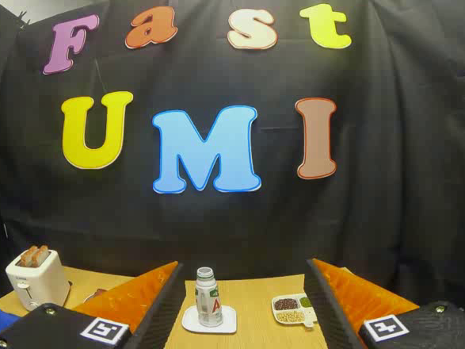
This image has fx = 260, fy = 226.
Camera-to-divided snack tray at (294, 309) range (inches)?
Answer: 23.6 inches
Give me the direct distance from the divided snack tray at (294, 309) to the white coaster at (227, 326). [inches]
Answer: 7.3 inches
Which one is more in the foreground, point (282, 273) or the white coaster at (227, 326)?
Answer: The white coaster at (227, 326)
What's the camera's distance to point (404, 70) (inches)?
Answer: 29.1 inches
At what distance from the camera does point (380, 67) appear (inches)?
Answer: 30.8 inches
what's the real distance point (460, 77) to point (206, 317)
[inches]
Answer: 42.7 inches
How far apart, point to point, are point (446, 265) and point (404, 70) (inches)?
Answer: 31.8 inches
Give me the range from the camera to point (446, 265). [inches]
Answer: 22.1 inches
